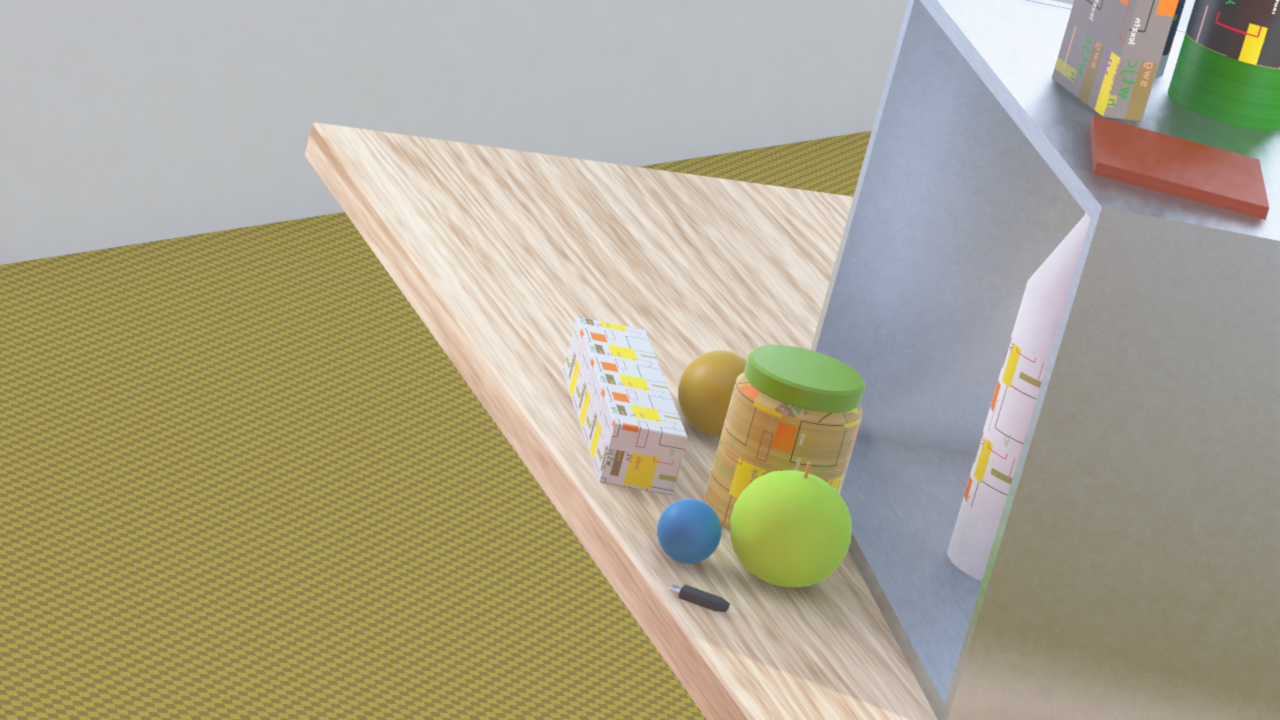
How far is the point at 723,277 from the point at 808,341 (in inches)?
4.64

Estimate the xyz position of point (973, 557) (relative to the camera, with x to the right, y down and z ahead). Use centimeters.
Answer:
(21.0, 12.4, 277.3)

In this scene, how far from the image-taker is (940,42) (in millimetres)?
2873

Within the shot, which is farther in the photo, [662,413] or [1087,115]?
[662,413]

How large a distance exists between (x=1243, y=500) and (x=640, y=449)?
1.418 feet

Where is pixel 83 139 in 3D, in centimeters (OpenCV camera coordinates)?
(-71.9, -28.5, 569.3)

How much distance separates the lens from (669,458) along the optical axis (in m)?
2.798

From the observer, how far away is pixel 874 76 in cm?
723.9

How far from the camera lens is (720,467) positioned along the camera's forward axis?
2774mm

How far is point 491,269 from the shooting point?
3.140 m

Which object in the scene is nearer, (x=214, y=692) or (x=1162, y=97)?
(x=1162, y=97)

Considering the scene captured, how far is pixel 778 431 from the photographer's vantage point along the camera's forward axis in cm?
274.0

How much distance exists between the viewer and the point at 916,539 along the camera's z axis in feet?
9.227

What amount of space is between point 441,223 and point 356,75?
2.923 meters

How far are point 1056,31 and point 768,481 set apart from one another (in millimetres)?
361

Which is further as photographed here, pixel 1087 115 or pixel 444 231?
pixel 444 231

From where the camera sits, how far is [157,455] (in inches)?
204.26
